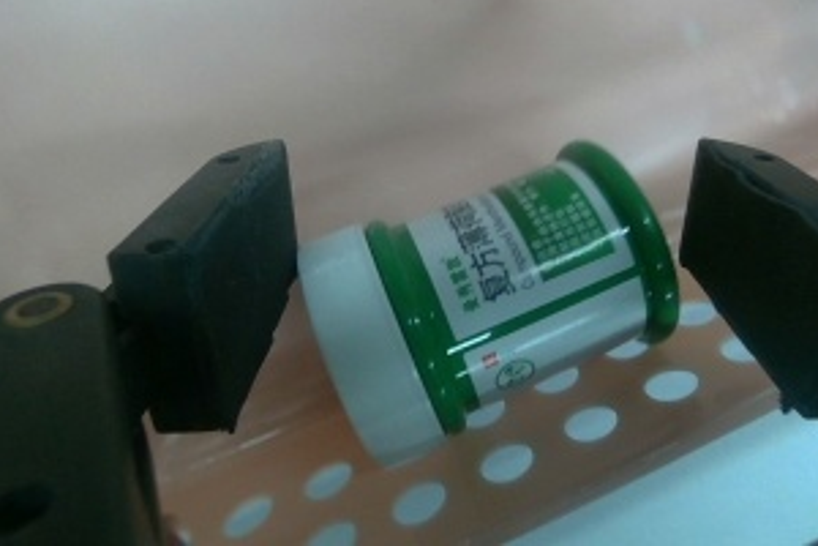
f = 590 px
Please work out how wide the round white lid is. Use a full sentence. Edge to edge, the round white lid spans 12mm.
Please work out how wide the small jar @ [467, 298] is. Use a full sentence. The small jar @ [467, 298] is approximately 32mm in width.
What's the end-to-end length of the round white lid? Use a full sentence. Along its longest axis, the round white lid measures 37mm.
